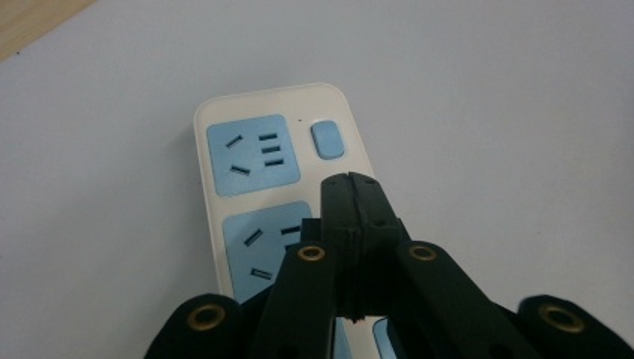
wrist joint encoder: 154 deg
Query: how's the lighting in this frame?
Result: Dim, with soft shadows
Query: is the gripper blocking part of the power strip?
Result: Yes, the gripper covers part of the power strip.
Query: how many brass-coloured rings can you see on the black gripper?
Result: There are four brass-coloured rings visible on the gripper.
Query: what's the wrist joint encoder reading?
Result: The wrist joint encoder reads 154 deg.
